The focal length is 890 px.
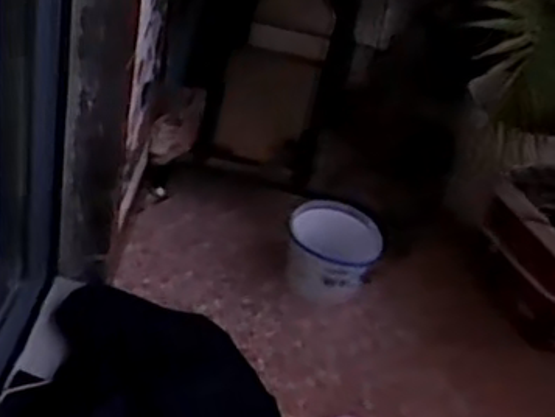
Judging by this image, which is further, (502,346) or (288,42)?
(288,42)

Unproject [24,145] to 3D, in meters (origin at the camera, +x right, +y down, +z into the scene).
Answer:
(-0.447, -0.110, 1.526)

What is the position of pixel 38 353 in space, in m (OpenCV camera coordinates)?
(-0.469, 0.288, 1.724)

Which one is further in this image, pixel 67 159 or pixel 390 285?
pixel 390 285

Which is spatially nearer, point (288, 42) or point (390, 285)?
point (390, 285)

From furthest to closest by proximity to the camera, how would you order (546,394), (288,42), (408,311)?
(288,42)
(408,311)
(546,394)

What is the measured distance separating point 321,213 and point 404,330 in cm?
34.8

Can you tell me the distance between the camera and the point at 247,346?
1869 millimetres

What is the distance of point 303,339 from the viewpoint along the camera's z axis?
1.907m

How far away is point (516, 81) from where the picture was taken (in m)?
1.603

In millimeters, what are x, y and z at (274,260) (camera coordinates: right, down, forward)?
(-15, 113, 2055)

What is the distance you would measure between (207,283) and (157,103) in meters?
0.436

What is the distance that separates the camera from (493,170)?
173.3 centimetres

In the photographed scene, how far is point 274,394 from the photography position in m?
1.746

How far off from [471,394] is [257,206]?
1.888ft

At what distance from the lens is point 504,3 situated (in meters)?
1.604

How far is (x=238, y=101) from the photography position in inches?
79.81

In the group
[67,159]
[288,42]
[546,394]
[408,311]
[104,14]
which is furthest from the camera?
[288,42]

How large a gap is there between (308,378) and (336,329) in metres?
0.167

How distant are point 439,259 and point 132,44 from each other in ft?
2.879

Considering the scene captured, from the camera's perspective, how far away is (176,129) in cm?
208.6

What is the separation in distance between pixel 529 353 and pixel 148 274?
2.469 ft

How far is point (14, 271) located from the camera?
65.55 inches
